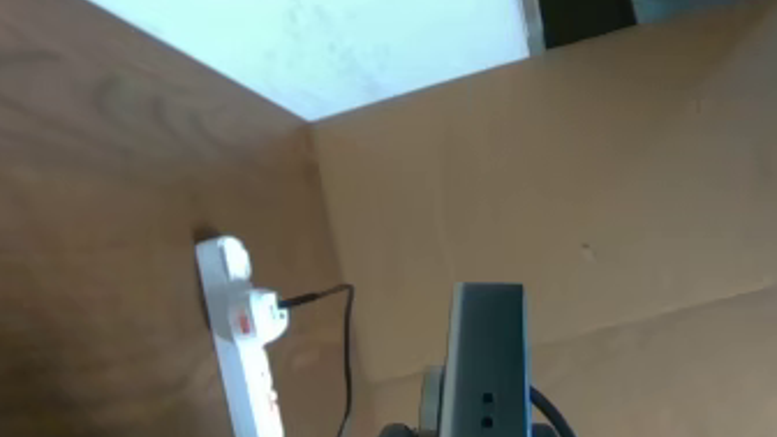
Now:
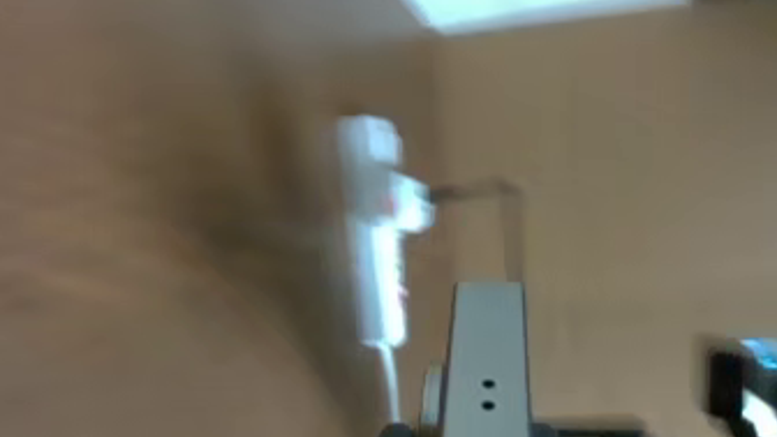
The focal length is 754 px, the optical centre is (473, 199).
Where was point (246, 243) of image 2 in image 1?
[81, 403]
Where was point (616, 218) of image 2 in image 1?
[504, 274]
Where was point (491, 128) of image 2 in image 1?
[375, 206]
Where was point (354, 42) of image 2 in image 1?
[205, 164]
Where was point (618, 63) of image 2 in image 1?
[484, 126]
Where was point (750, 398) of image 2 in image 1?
out of view
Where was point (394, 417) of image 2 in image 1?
out of view
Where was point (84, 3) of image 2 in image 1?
out of view
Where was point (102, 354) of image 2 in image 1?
out of view
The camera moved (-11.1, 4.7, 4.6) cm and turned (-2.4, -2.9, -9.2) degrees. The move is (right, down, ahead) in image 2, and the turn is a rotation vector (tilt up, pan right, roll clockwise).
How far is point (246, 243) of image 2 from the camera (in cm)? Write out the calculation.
In image 1: (81, 403)
Lens distortion: small
Without the rotation = (81, 403) rotated by (2.4, 2.9, 9.2) degrees = (107, 305)
Disparity in x = 107 − 246 = -139 px
Pixels from centre = 107 − 473 = -366 px
Depth = (focal length × move right − pixels from centre × move ahead) ÷ disparity = (754 × (-11.1) − (-366) × 4.6) ÷ (-139) = (-8369.4 − (-1683.6)) ÷ (-139) = -6685.8 ÷ (-139) = 48.1 cm
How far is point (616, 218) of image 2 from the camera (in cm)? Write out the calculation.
In image 1: (504, 274)
Lens distortion: small
Without the rotation = (504, 274) rotated by (2.4, 2.9, 9.2) degrees = (532, 250)
Disparity in x = 532 − 616 = -84 px
Pixels from centre = 532 − 473 = 59 px
Depth = (focal length × move right − pixels from centre × move ahead) ÷ disparity = (754 × (-11.1) − 59 × 4.6) ÷ (-84) = (-8369.4 − 271.4) ÷ (-84) = -8640.8 ÷ (-84) = 102.9 cm
